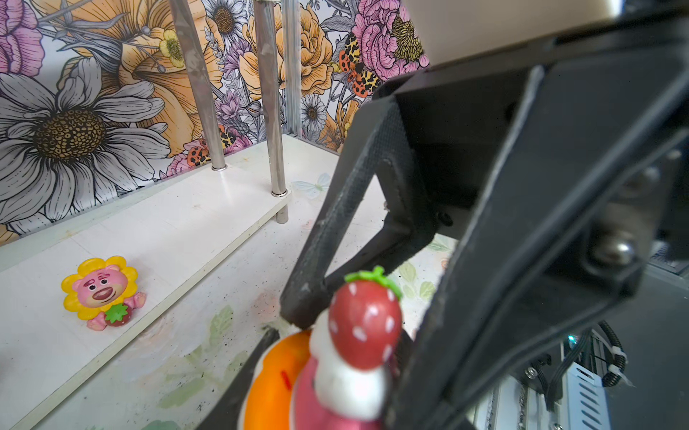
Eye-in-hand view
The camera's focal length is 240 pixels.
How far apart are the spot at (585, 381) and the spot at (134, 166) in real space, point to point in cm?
87.5 centimetres

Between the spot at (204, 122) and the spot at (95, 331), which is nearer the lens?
the spot at (95, 331)

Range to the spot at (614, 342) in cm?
34.0 centimetres

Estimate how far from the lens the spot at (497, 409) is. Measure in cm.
28.6 centimetres

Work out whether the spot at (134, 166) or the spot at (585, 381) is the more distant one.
the spot at (134, 166)

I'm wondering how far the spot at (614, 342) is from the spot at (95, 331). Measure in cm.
65.1 centimetres

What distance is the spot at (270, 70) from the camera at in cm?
33.9 centimetres

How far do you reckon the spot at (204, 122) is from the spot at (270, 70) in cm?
19.7 centimetres

